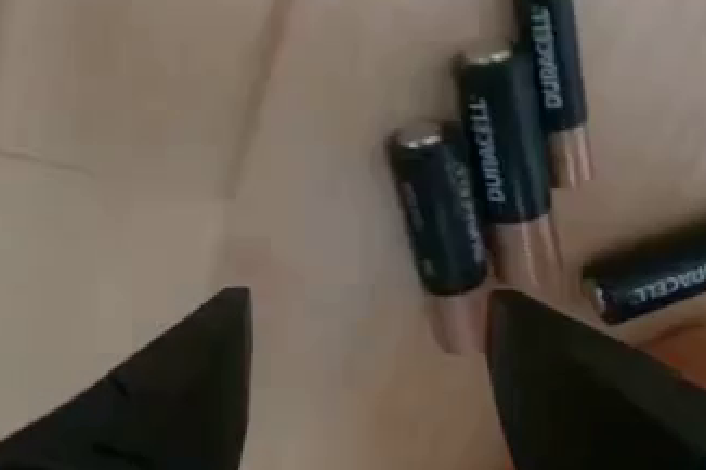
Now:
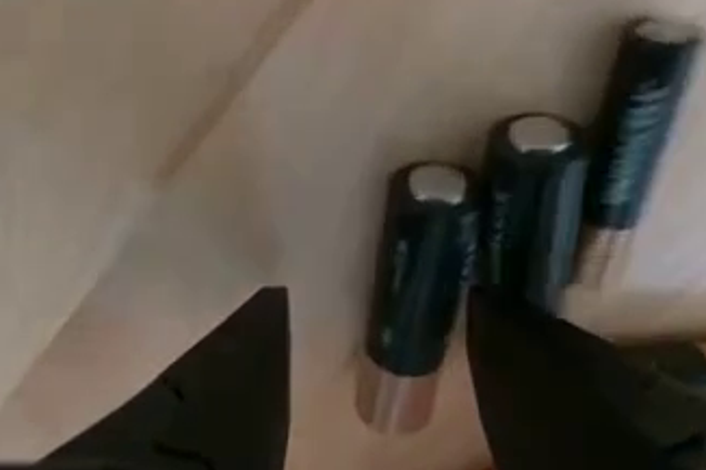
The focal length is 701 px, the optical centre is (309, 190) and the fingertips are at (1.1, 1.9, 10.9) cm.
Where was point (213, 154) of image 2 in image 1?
[257, 163]
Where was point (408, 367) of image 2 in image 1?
[453, 285]
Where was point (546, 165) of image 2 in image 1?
[498, 78]
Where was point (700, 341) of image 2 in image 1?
out of view
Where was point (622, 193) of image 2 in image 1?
[558, 96]
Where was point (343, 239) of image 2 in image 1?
[376, 200]
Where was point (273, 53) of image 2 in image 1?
[271, 78]
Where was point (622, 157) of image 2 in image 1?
[544, 66]
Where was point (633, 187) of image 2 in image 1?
[562, 89]
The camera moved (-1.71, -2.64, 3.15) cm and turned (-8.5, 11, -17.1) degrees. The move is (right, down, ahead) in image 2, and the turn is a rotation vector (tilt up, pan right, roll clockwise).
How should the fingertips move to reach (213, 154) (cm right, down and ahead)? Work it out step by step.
Same point in image 1: (257, 163)
Lens distortion: small
Without the rotation = (257, 163) rotated by (8.5, -11, 17.1) degrees = (144, 20)
Parallax in y = 20 − 154 = -134 px
Pixels from centre = 20 − 190 = -170 px
Depth = (focal length × move down − pixels from centre × move ahead) ÷ parallax = (701 × (-2.64) − (-170) × 3.15) ÷ (-134) = (-1850.64 − (-535.5)) ÷ (-134) = -1315.14 ÷ (-134) = 9.8 cm
Right of the camera = (x − centre x) × depth ÷ focal length = (213 − 309) × 9.8 ÷ 701 = -1.3 cm
Down from the camera = (y − centre y) × depth ÷ focal length = (154 − 190) × 9.8 ÷ 701 = -0.5 cm
From the fingertips = (right, down, depth) − fingertips = (-1.3, -0.5, 9.8) − (1.1, 1.9, 10.9) = (-2.4, -2.4, -1.1) cm
Is that point where the fingertips would close? no
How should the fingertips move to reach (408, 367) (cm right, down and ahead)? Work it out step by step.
Same point in image 1: (453, 285)
Lens distortion: small
Without the rotation = (453, 285) rotated by (8.5, -11, 17.1) degrees = (299, 198)
Parallax in y = 198 − 367 = -169 px
Pixels from centre = 198 − 190 = 8 px
Depth = (focal length × move down − pixels from centre × move ahead) ÷ parallax = (701 × (-2.64) − 8 × 3.15) ÷ (-169) = (-1850.64 − 25.2) ÷ (-169) = -1875.84 ÷ (-169) = 11.1 cm
Right of the camera = (x − centre x) × depth ÷ focal length = (408 − 309) × 11.1 ÷ 701 = 1.6 cm
Down from the camera = (y − centre y) × depth ÷ focal length = (367 − 190) × 11.1 ÷ 701 = 2.8 cm
From the fingertips = (right, down, depth) − fingertips = (1.6, 2.8, 11.1) − (1.1, 1.9, 10.9) = (0.5, 0.9, 0.2) cm
Is that point where the fingertips would close? yes
